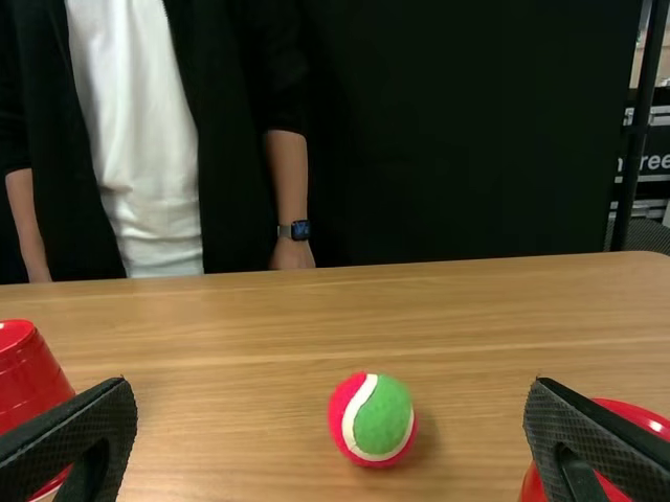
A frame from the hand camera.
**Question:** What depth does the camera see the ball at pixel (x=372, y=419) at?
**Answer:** 27.3 centimeters

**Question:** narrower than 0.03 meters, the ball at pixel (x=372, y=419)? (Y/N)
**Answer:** N

